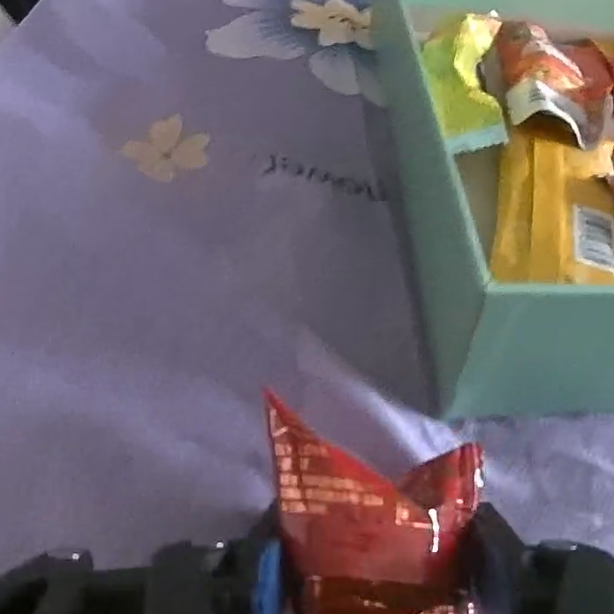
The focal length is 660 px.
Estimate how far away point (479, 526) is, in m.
0.128
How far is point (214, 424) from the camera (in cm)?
18.2
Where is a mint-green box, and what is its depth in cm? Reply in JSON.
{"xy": [507, 346], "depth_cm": 16.0}
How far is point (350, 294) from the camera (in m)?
0.212
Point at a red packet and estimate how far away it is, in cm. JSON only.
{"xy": [370, 546], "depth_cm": 12.4}
